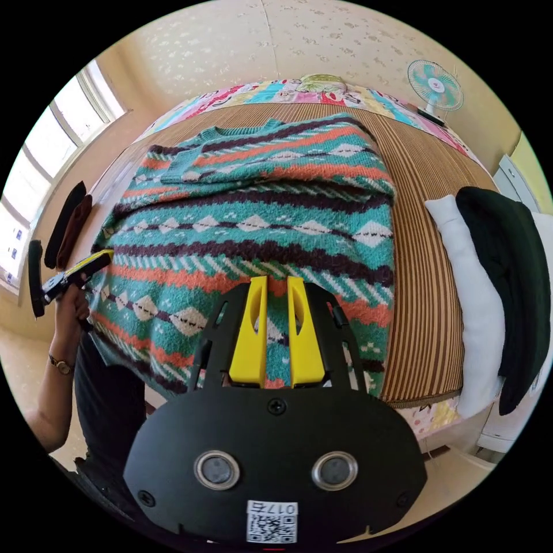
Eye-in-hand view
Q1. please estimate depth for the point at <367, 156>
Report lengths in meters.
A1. Roughly 0.147 meters

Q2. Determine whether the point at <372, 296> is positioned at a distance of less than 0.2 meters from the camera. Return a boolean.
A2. True

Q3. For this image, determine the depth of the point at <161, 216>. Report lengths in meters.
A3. Roughly 0.221 meters

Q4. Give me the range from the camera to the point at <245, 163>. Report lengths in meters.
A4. Roughly 0.201 meters

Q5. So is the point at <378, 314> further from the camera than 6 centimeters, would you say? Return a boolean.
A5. True

